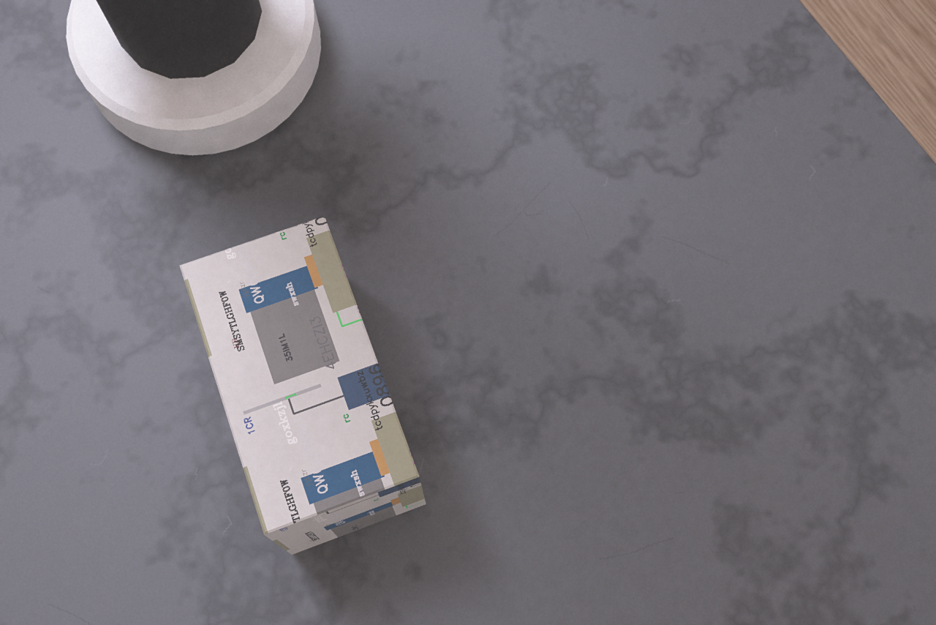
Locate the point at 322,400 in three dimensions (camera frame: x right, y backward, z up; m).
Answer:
(-0.060, -0.457, -0.036)

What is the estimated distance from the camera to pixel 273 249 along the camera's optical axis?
1.568ft

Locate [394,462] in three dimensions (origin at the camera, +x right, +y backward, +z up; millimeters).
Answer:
(-30, -448, -61)

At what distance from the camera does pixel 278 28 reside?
21.99 inches

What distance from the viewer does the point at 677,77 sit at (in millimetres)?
589

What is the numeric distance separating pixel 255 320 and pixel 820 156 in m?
0.306

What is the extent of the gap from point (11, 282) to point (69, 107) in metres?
0.100

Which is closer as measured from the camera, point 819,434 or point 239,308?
point 239,308

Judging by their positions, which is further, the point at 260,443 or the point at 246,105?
the point at 246,105

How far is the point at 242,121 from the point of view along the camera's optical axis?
0.551 m

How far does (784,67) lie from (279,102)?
0.880ft

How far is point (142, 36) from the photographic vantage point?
51.6 centimetres

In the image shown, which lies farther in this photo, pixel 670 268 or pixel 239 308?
pixel 670 268

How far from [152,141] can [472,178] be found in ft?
0.539

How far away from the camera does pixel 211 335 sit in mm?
465

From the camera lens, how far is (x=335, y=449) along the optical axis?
1.476 feet

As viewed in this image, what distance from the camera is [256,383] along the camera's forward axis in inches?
18.07

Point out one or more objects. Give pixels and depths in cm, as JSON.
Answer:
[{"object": "box", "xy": [301, 387], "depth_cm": 45.8}]
